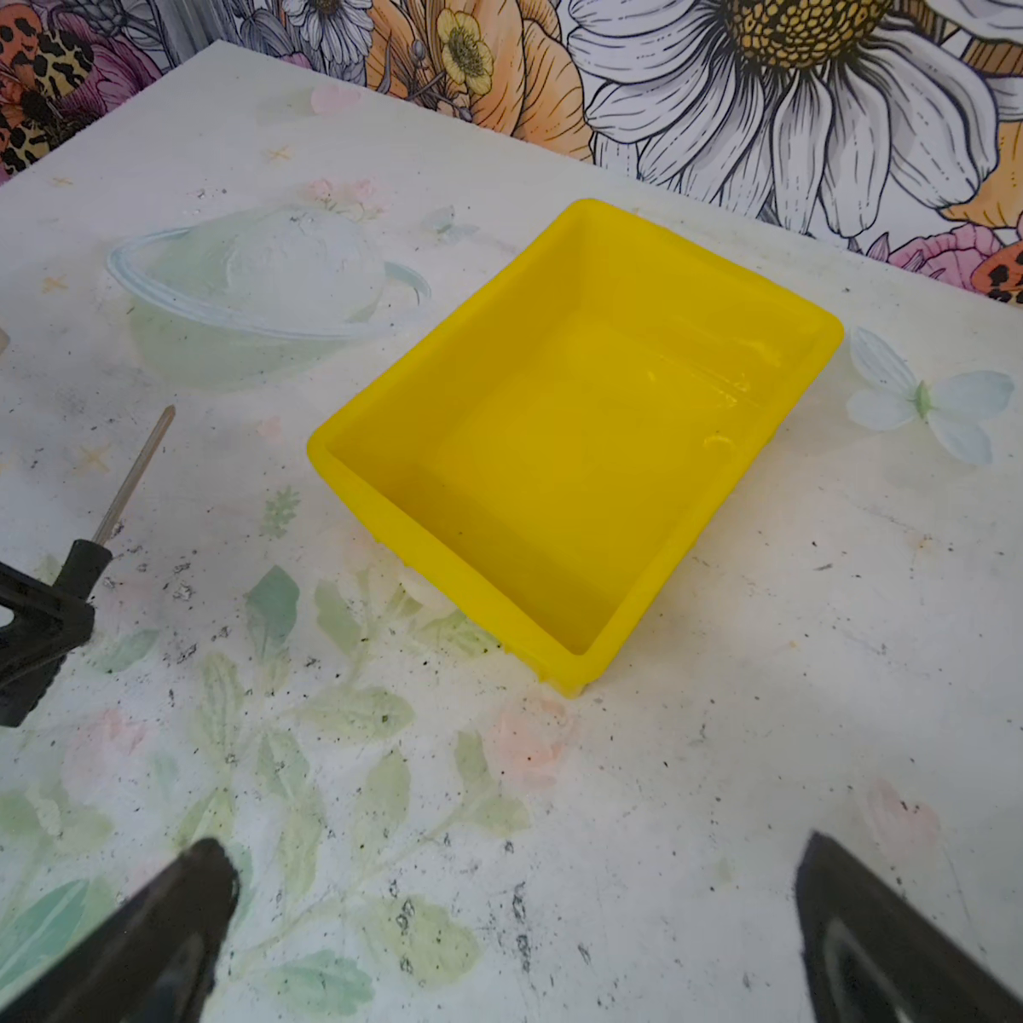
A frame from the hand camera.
> For the bright yellow rectangular plastic bin near (x=540, y=456) to end up at the small slim screwdriver near (x=7, y=705), does it shift right or left?
Left
> In the image, should the small slim screwdriver near (x=7, y=705) move up or down to reach the bright yellow rectangular plastic bin near (x=540, y=456)?
Up
> The gripper's maximum opening is 15 inches. Is the bright yellow rectangular plastic bin near (x=540, y=456) too wide to go between the fingers?
No
> The bright yellow rectangular plastic bin near (x=540, y=456) stays put; to reach it, must the small slim screwdriver near (x=7, y=705) move farther from the camera or closer to it?
Farther
